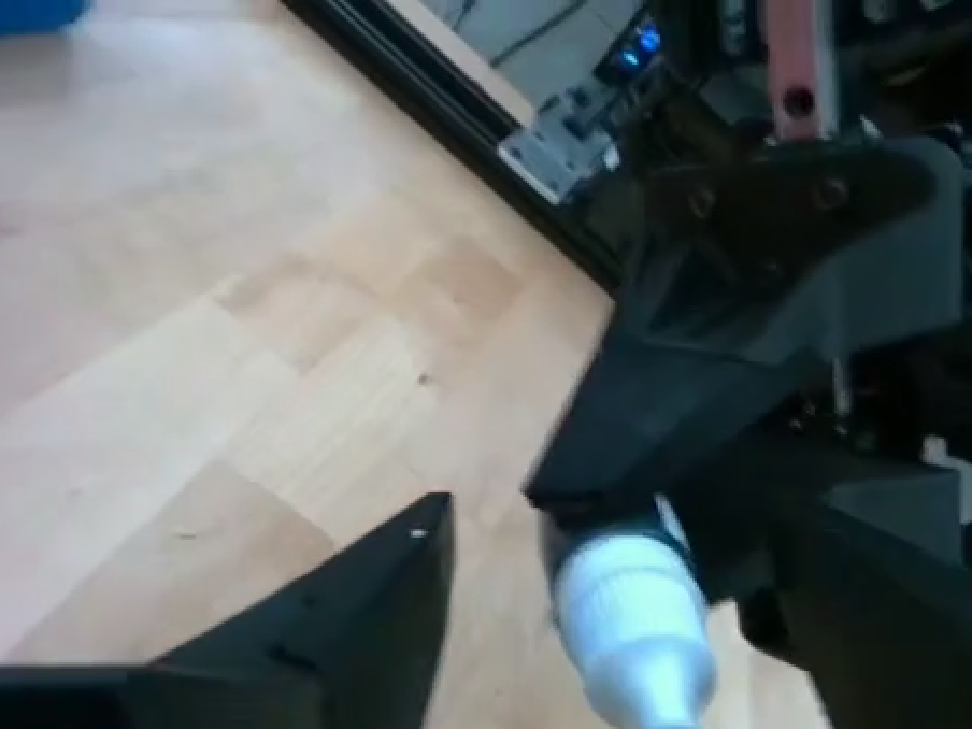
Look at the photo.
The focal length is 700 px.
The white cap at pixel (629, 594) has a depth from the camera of 3.1 in.
